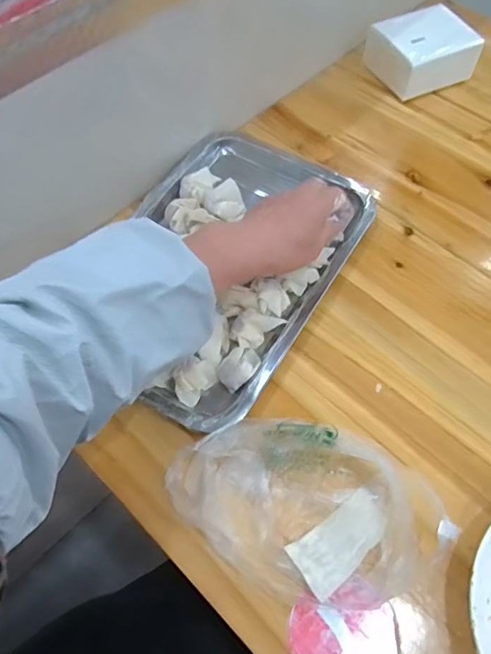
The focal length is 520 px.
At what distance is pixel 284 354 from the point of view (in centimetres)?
44.3

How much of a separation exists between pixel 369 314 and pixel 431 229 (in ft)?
0.421

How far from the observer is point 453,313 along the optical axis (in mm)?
479

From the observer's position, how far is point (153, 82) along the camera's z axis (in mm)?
458

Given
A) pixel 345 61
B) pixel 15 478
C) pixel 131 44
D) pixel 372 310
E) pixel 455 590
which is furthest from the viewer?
pixel 345 61

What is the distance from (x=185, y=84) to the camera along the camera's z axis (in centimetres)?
49.0

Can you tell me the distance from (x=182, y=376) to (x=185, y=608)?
205mm

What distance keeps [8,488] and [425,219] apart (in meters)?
0.456

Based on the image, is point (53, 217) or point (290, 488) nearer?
point (290, 488)

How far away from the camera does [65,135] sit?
1.433ft

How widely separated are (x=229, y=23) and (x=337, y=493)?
0.438 metres

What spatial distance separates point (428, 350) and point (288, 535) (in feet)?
0.664

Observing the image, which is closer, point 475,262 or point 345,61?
point 475,262

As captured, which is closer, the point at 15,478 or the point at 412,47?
the point at 15,478

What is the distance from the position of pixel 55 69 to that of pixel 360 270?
0.310 meters

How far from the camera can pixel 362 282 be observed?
19.30 inches

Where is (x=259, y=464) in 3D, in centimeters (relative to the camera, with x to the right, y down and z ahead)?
(1.1, 10.8, 40.4)

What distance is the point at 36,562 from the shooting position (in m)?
0.980

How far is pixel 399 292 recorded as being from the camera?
1.605 ft

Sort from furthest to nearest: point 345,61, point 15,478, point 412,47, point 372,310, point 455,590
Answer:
point 345,61 > point 412,47 > point 372,310 > point 455,590 > point 15,478

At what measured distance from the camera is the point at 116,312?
31.0 cm

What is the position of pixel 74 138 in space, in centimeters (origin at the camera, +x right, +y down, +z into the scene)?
(-14.8, -16.3, 44.5)

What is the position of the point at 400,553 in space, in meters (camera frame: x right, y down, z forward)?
(0.110, 0.162, 0.367)
